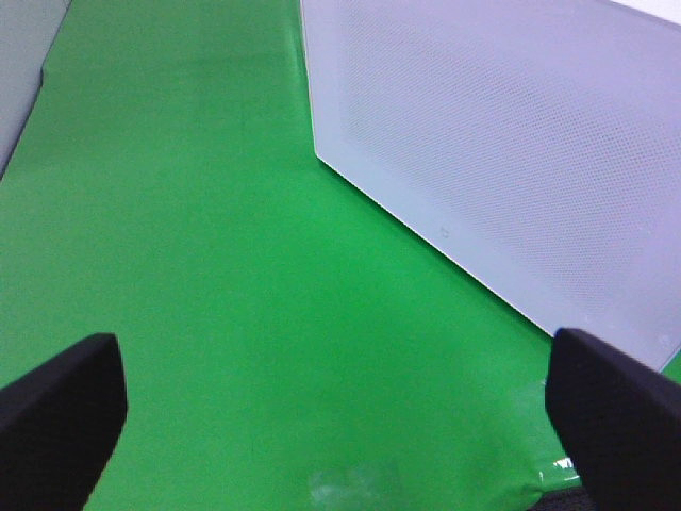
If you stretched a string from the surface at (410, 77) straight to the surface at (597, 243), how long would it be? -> 0.153 m
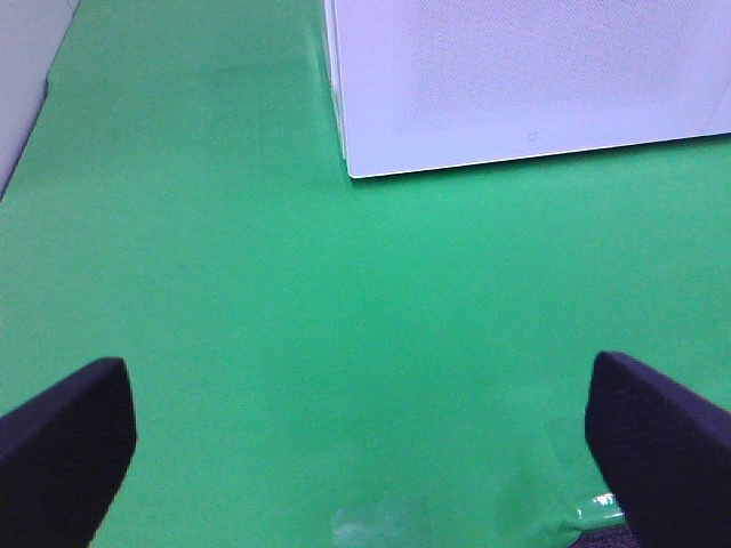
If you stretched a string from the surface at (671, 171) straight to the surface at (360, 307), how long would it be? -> 0.322 m
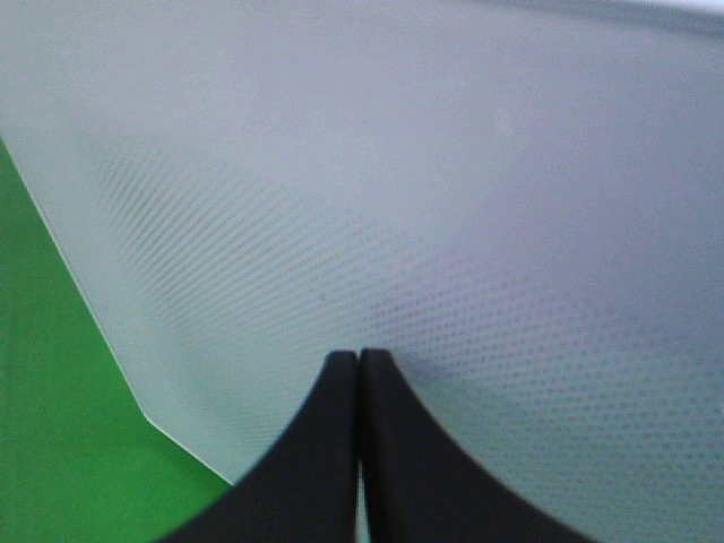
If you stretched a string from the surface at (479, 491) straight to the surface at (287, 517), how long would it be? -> 0.023 m
